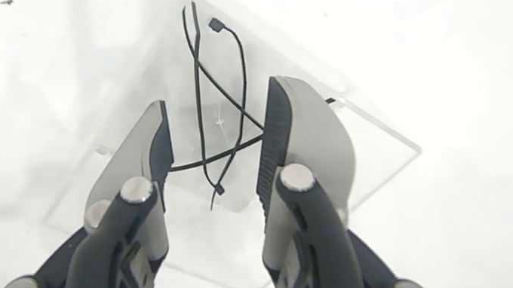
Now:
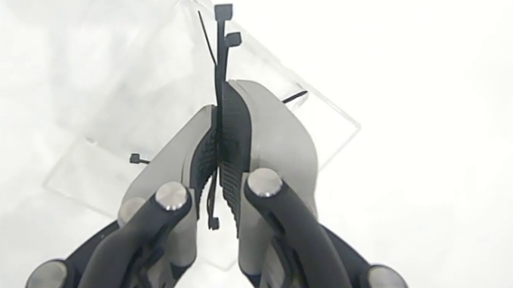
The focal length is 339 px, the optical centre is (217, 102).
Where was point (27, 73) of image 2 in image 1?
[56, 58]
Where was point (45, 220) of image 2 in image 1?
hidden
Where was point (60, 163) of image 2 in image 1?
[97, 153]
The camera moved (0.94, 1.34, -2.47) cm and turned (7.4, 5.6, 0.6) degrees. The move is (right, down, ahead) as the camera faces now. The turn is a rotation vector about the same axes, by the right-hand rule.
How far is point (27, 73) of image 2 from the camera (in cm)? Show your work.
Same point in image 1: (56, 58)
Lens distortion: small
With the camera's turn undone = (56, 58) rotated by (-7.4, -5.6, -0.6) degrees = (15, 103)
Disparity in y = 103 - 73 = 30 px
Pixels from centre = 103 - 102 = 1 px
Depth = (focal length * move down - pixels from centre * move ahead) / disparity = (339 * 1.34 - 1 * (-2.47)) / 30 = (454.26 - (-2.47)) / 30 = 456.73 / 30 = 15.2 cm
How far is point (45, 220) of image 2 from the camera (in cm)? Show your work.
Same point in image 1: hidden, so can't triangulate
Estimated depth ≈ 18.4 cm
